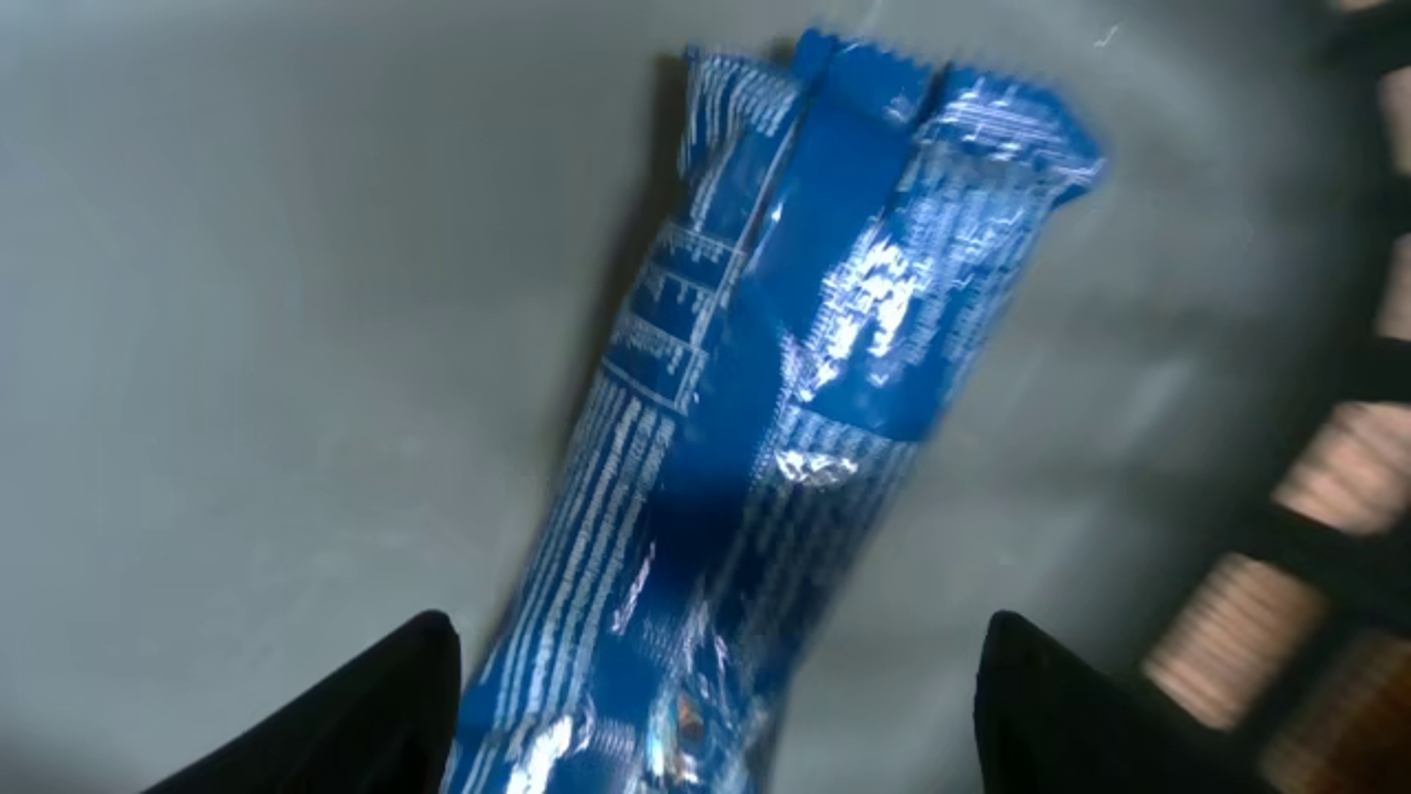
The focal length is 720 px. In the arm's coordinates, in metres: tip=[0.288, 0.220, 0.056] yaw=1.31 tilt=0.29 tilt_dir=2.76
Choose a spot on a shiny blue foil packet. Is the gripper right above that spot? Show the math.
Shiny blue foil packet: pixel (878, 173)
Where the gripper would land: (695, 533)
Error right in the picture ≈ 0.023 m
Error up in the picture ≈ 0.063 m
Picture right, in the arm's axes = (cos(yaw), sin(yaw)) = (cos(1.31), sin(1.31)) = (0.258, 0.966)
Picture up, in the arm's axes = (-sin(yaw), cos(yaw)) = (-0.966, 0.258)
Move = error right · picture right + error up · picture up = 0.023 · (0.258, 0.966) + 0.063 · (-0.966, 0.258) = (-0.055, 0.038) m
New position = tip + move = (0.288, 0.220) + (-0.055, 0.038) = (0.233, 0.258) m
Length of the move = √((-0.055)² + 0.038²) = 0.067 m
Lined up (within 0.02 m)? 0.067 ≥ 0.02, so no
